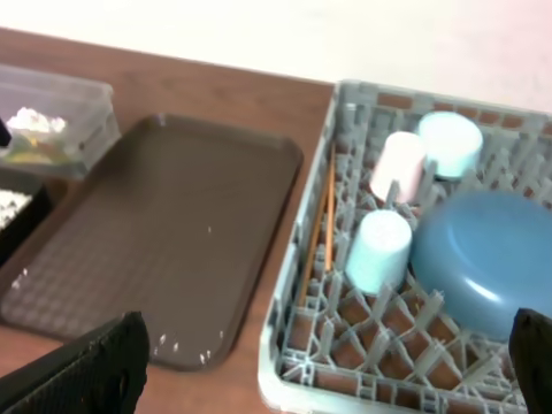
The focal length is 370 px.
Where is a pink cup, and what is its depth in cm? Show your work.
Location: (399, 166)
Edge pixels: (378, 161), (421, 173)
Size in pixels = √((421 − 378)² + (173 − 161)²) = 45 px
Physical size ≈ 6.3 cm
Distance from the camera = focal length × physical size / size in pixels = 370 × 6.3 / 45 = 51.8 cm
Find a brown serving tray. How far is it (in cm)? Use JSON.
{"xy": [152, 243], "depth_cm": 50.6}
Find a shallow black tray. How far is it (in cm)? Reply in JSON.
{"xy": [4, 178], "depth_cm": 54.8}
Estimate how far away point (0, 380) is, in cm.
6.4
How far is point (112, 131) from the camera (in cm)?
59.5
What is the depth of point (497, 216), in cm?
43.9
